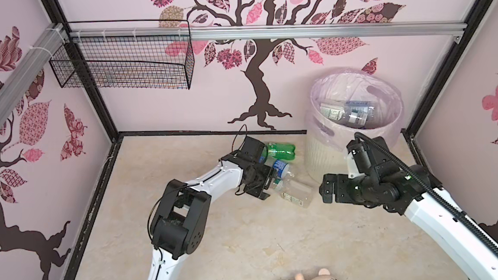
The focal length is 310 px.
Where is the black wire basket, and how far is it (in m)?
(118, 52), 0.951 m
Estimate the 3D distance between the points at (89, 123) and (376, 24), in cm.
99.8
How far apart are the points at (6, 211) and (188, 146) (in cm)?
61.3
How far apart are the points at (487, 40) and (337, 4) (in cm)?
45.8
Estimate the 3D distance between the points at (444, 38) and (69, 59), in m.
1.189
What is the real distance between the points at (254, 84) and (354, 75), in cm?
34.4
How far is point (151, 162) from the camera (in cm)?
114.8
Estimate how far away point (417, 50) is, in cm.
104.6
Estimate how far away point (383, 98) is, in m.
0.970
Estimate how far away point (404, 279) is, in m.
0.881
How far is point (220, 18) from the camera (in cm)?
93.2
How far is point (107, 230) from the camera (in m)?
0.972
